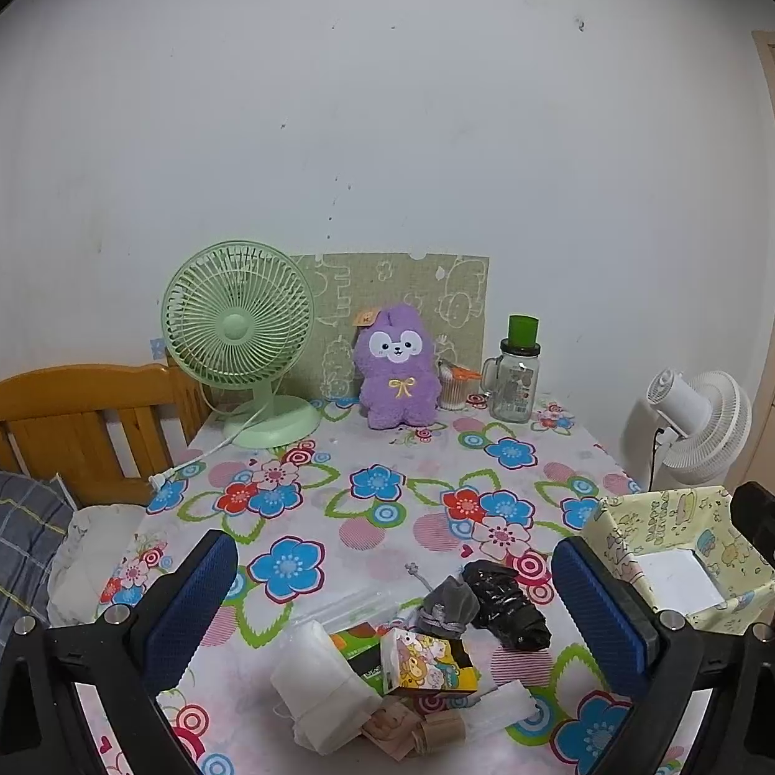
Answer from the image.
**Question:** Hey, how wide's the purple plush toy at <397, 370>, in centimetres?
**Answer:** Approximately 12.8 cm.

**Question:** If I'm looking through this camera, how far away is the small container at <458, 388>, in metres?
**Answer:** The depth is 0.704 m.

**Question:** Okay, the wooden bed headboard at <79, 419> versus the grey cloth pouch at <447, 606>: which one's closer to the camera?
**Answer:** The grey cloth pouch is in front.

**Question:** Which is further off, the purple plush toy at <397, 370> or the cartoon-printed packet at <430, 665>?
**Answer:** The purple plush toy is more distant.

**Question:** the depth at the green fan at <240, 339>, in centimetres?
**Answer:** I'd estimate 46.9 cm.

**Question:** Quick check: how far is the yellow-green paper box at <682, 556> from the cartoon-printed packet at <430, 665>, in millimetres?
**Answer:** Around 340 mm, point to point.

